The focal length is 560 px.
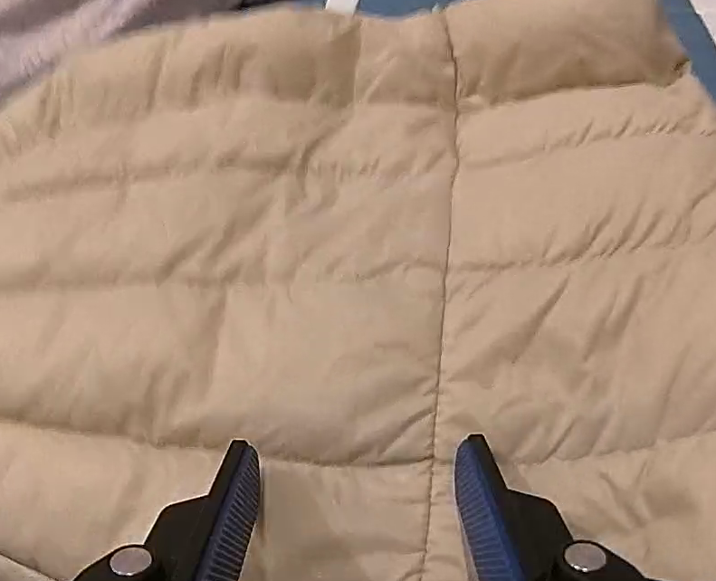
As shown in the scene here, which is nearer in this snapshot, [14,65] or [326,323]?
[326,323]

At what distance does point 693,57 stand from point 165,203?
0.281 metres

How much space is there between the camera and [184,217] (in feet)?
0.573

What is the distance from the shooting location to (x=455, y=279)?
15.1 cm

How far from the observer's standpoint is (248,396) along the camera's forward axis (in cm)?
14.0

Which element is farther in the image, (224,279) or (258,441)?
(224,279)

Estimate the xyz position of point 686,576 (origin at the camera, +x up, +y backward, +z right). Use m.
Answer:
(-0.061, -0.092, 0.071)

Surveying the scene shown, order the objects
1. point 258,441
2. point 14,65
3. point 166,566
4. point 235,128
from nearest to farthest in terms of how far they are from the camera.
point 166,566 < point 258,441 < point 235,128 < point 14,65

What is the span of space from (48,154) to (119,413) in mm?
153

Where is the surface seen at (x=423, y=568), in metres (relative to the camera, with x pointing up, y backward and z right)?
(-0.063, -0.114, 0.015)

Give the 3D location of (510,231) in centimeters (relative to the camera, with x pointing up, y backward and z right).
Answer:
(1.7, -15.4, 4.4)

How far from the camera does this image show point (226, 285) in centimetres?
16.0

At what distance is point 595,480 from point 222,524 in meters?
0.083

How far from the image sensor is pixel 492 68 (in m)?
0.200

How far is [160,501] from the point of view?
0.423 ft

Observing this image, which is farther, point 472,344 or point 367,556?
point 472,344

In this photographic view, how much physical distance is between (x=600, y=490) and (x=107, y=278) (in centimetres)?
15.9

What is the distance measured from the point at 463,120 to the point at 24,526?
20.3 centimetres

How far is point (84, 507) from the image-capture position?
132mm

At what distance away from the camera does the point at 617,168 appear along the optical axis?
0.500 feet

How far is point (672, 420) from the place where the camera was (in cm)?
11.3

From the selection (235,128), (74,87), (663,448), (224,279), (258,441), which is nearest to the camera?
(663,448)

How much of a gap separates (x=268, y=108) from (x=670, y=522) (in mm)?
188
